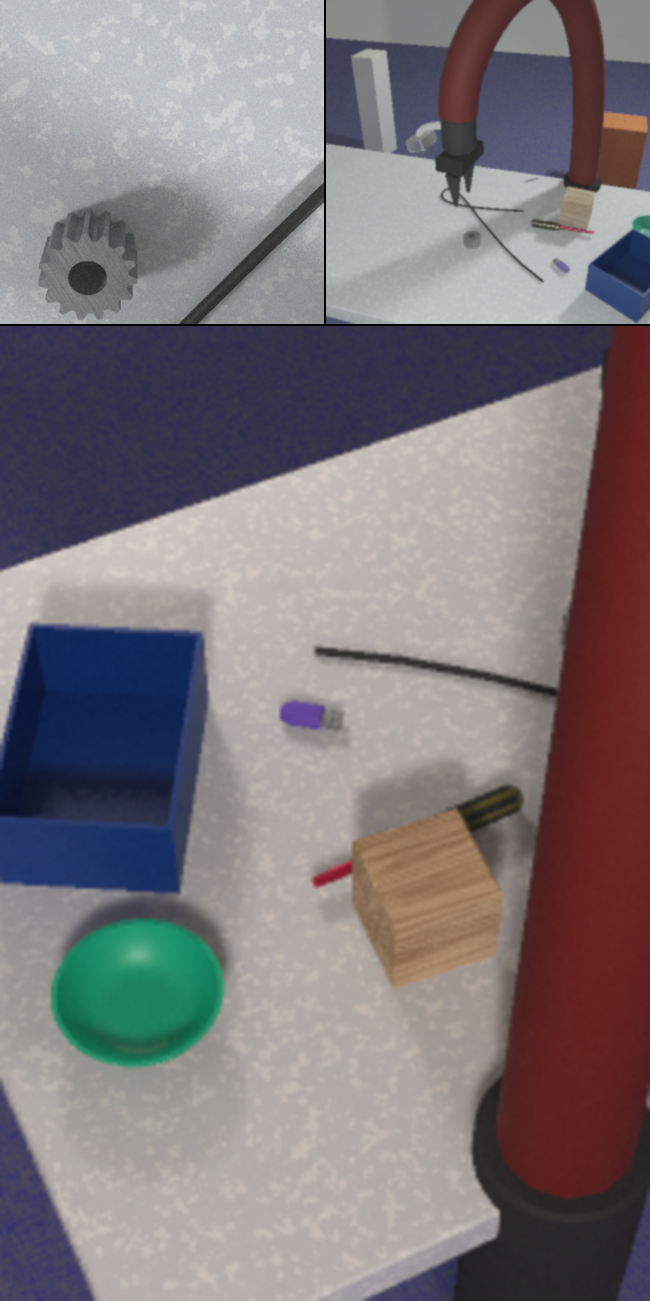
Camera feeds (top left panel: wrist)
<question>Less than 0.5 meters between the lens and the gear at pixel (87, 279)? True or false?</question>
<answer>true</answer>
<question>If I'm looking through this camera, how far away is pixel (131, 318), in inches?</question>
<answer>8.6 inches</answer>
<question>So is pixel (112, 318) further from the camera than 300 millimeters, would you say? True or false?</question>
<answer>false</answer>
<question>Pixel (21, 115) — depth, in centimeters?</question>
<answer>18.8 centimeters</answer>
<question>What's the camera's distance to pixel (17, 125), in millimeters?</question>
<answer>189 millimeters</answer>
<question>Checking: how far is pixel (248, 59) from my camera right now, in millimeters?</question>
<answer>186 millimeters</answer>
